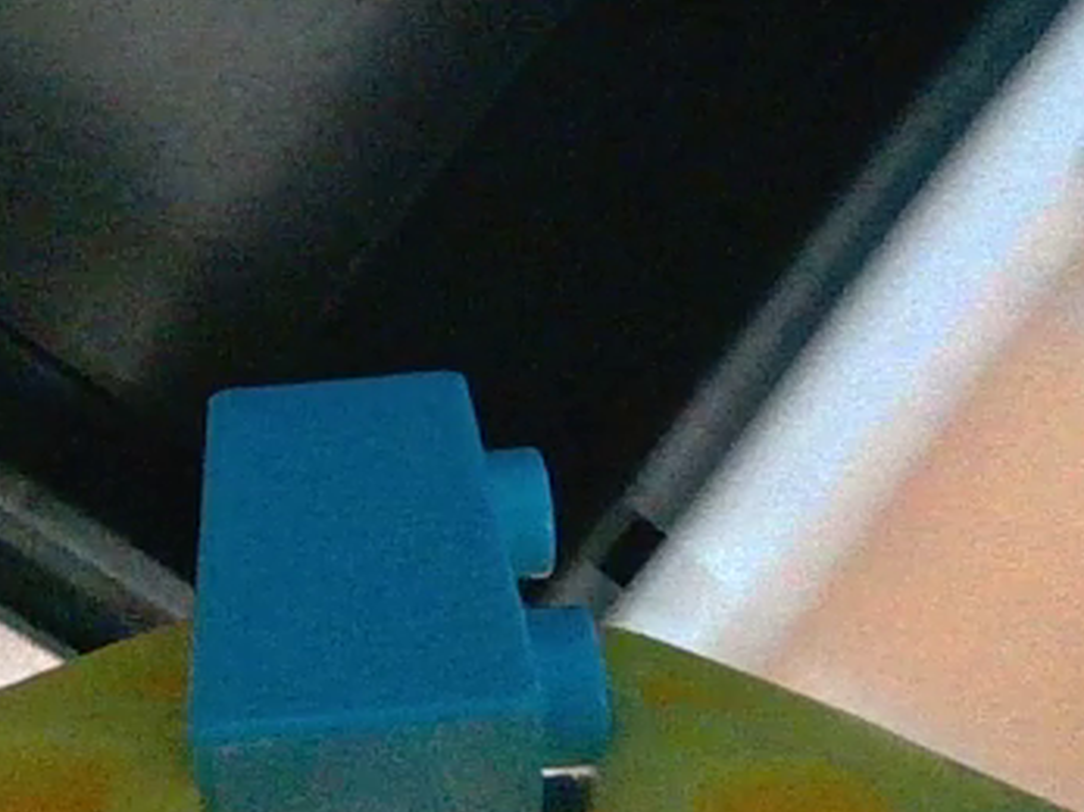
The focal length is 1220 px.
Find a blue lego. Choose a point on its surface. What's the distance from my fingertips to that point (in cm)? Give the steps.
Where the fingertips would meet: pixel (410, 691), depth ≈ 9.3 cm
Blue lego: pixel (382, 701), depth ≈ 6.8 cm
Forward = object depth - fingertip depth = 6.8 - 9.3 = -2.5 cm
Right of the fingertips ≈ -0.2 cm
Down from the fingertips ≈ -0.9 cm
Distance = √(forward² + right² + down²) = √((-2.5)² + (-0.2)² + (-0.9)²) = 2.7 cm
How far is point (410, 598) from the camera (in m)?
0.074
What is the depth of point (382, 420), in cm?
8.8
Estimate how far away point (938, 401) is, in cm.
23.6
